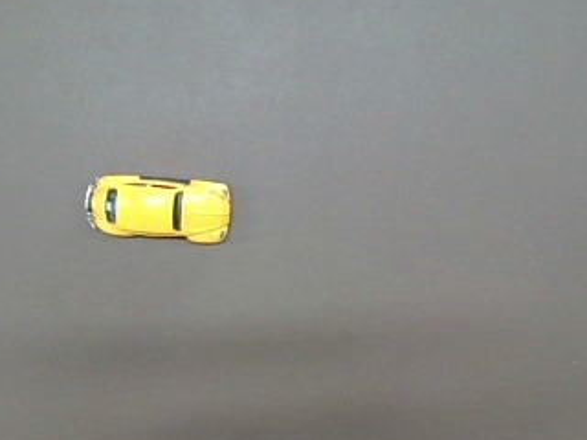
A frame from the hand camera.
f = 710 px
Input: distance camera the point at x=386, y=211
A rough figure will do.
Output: approx. 572 millimeters
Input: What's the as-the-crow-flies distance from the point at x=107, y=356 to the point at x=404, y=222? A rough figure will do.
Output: approx. 264 millimeters
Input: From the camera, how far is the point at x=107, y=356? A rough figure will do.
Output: approx. 571 millimeters
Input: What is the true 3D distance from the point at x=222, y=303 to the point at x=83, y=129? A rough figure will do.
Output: approx. 174 millimeters
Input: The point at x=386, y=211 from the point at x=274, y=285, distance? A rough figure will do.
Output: approx. 107 millimeters
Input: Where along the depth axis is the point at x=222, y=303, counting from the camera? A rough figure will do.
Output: approx. 575 millimeters
